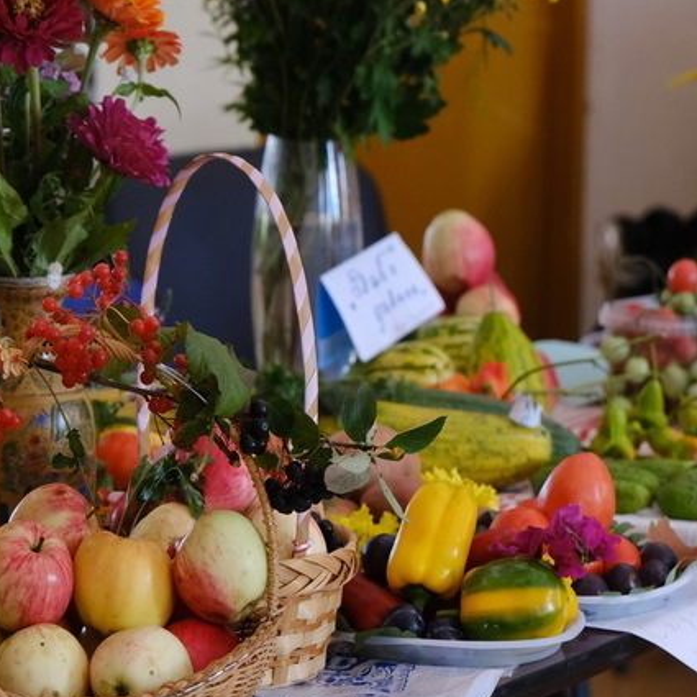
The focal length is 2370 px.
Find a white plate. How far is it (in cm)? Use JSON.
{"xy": [458, 648], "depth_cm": 189.9}
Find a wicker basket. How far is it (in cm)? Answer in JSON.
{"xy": [299, 571], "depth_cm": 181.5}
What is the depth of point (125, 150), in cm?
194.2
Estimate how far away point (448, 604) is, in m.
1.982
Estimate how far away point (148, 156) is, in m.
1.945
